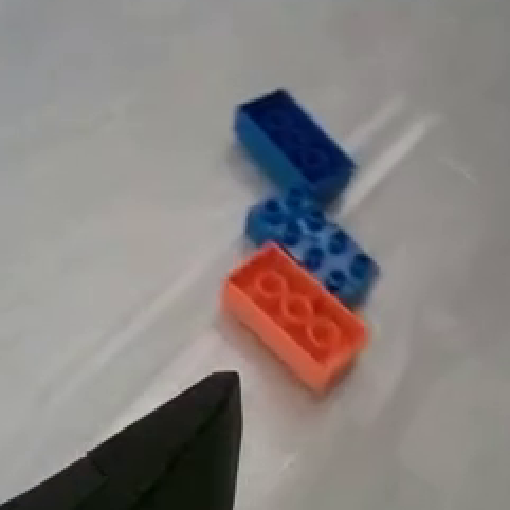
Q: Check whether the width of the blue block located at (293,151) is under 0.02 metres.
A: No.
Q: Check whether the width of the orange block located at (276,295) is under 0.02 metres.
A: No.
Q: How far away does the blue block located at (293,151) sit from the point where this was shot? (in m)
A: 0.358
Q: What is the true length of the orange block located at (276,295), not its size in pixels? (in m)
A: 0.066
